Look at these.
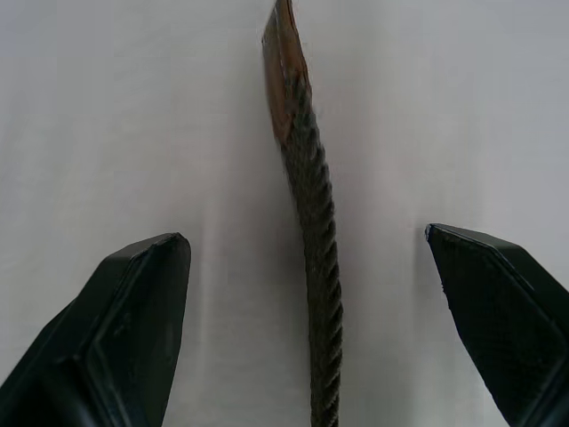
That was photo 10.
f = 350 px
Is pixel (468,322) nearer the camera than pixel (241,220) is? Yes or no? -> Yes.
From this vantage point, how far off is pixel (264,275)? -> 0.120 m.
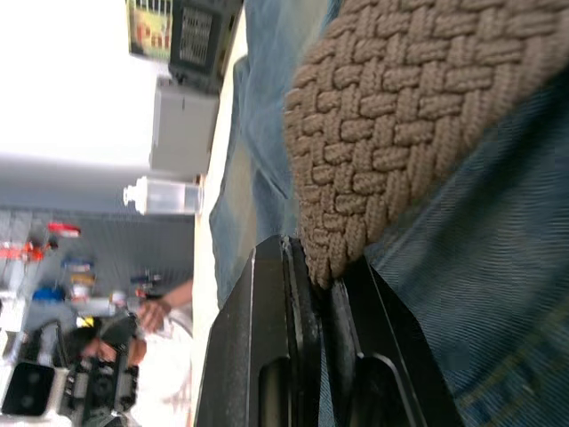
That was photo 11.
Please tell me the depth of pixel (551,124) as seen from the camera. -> 0.086 m.
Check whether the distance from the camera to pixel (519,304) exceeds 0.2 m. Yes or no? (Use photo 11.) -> No.
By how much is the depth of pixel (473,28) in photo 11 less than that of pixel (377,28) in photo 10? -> 0.081 m.
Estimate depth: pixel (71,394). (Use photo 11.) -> 0.304 m.
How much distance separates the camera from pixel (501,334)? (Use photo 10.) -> 0.070 m.
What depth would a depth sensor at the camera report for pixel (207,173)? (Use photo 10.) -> 0.134 m.
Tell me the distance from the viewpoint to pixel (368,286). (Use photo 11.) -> 0.065 m.
